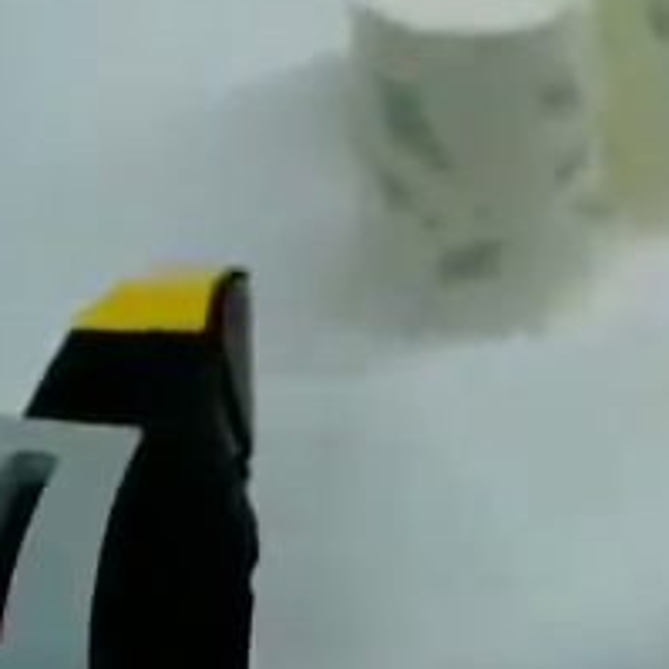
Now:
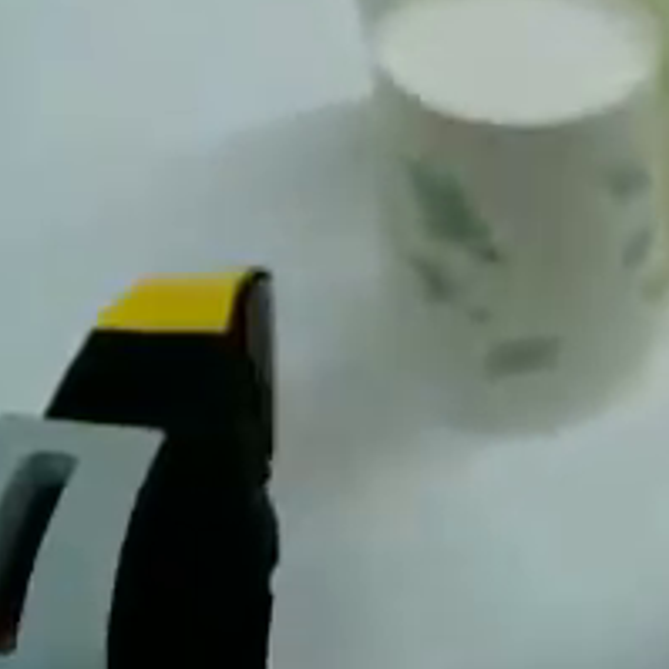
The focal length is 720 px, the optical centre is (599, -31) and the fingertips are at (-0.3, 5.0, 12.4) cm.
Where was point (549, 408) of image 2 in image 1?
[497, 321]
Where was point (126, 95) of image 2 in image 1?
[130, 64]
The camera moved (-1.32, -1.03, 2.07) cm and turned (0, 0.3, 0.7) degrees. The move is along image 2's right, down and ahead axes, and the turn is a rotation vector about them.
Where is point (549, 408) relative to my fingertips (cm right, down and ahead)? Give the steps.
Same point in image 1: (497, 321)
Lens distortion: too large to triangulate
Depth by eye ≈ 14.0 cm
Right of the camera ≈ -1.1 cm
Down from the camera ≈ 9.9 cm
From the fingertips = (right, down, depth) - fingertips = (-1.1, 9.9, 14.0) - (-0.3, 5.0, 12.4) = (-0.8, 4.9, 1.6) cm
Between the fingers? no
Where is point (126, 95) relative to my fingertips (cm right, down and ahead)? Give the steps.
Same point in image 1: (130, 64)
Lens distortion: too large to triangulate
Depth by eye ≈ 22.4 cm
Right of the camera ≈ -17.8 cm
Down from the camera ≈ 4.8 cm
From the fingertips = (right, down, depth) - fingertips = (-17.8, 4.8, 22.4) - (-0.3, 5.0, 12.4) = (-17.5, -0.2, 10.0) cm
Between the fingers? no
